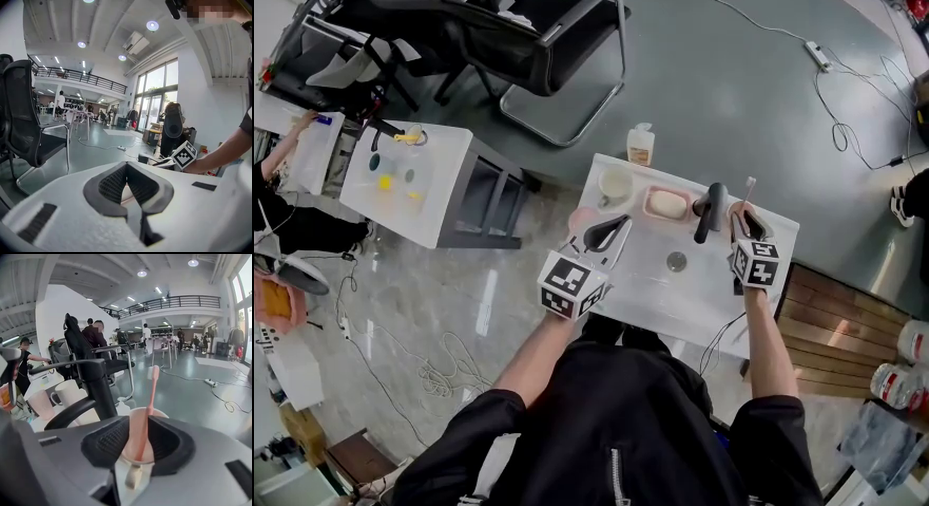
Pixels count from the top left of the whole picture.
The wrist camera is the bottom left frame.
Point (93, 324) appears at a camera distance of 47.2 inches.
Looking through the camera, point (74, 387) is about 10.9 inches away.
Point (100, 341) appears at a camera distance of 43.8 inches.
